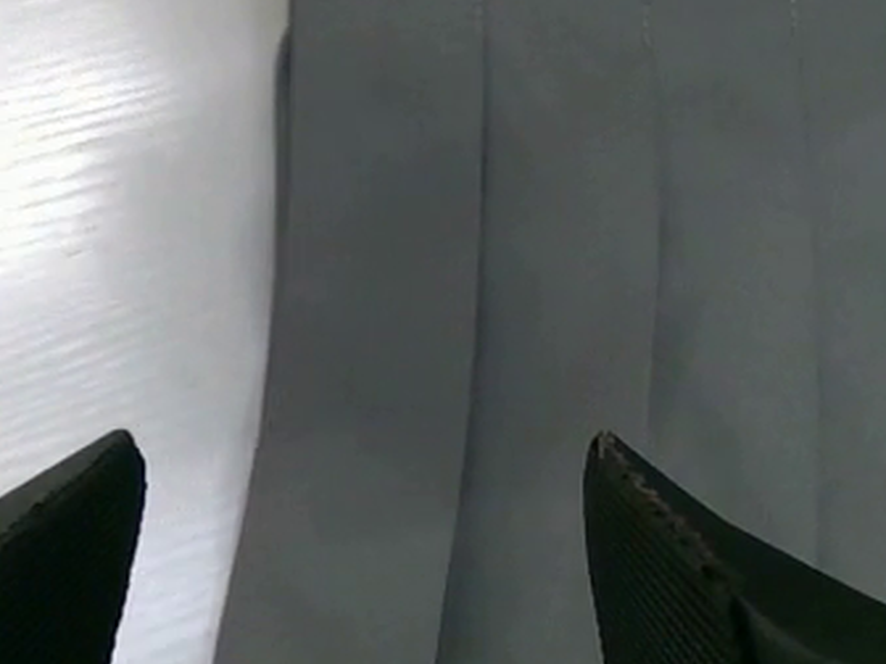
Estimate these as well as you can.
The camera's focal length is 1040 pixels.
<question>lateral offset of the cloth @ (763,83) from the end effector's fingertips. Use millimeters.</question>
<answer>right 102 millimeters</answer>
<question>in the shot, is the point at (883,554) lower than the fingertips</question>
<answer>yes</answer>
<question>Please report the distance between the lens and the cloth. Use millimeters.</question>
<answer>275 millimeters</answer>
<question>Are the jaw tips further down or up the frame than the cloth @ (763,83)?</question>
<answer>down</answer>
